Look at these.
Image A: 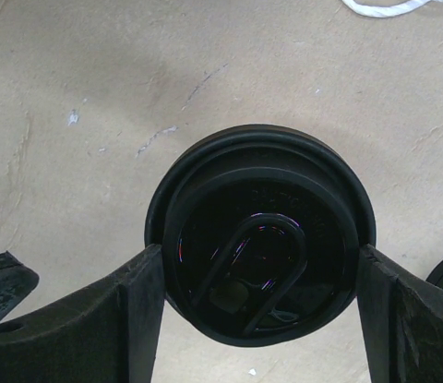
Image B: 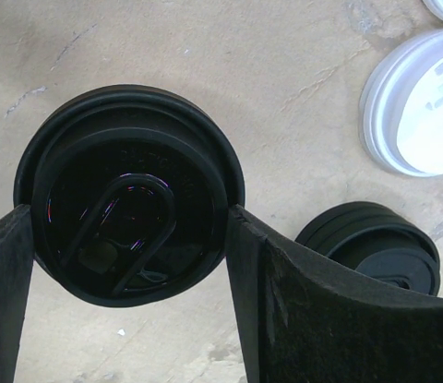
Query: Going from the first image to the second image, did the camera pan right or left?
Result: Right.
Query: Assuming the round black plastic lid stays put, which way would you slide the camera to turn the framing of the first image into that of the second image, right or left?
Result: Right.
